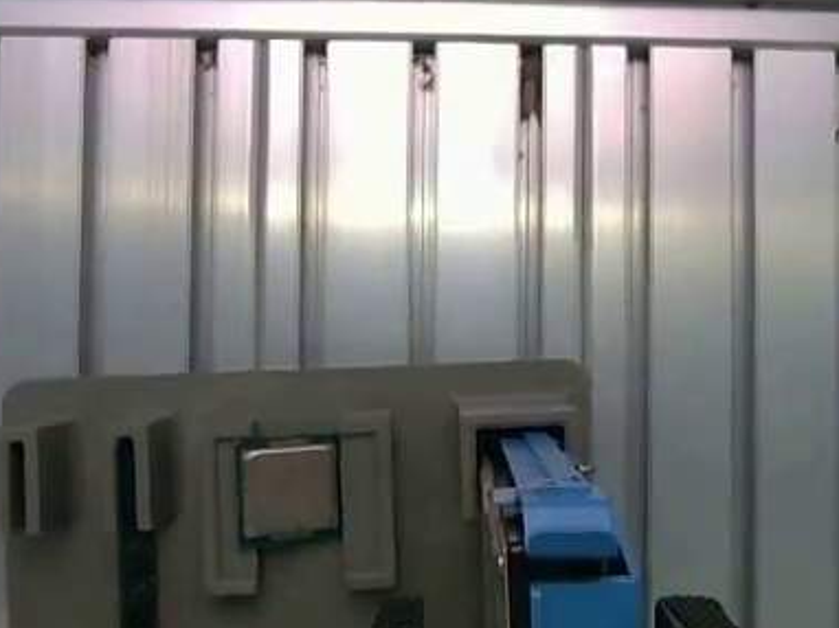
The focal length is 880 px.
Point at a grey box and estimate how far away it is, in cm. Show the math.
Location: (286, 481)
Endpoints: (242, 493), (336, 489)
Apparent size = √((336 - 242)² + (493 - 489)²) = 94 px
Actual size ≈ 3.2 cm
Distance from the camera = focal length · actual size / apparent size = 880 · 3.2 / 94 = 30.0 cm
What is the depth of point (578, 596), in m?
0.160
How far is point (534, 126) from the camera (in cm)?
33.1
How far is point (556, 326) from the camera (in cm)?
32.2
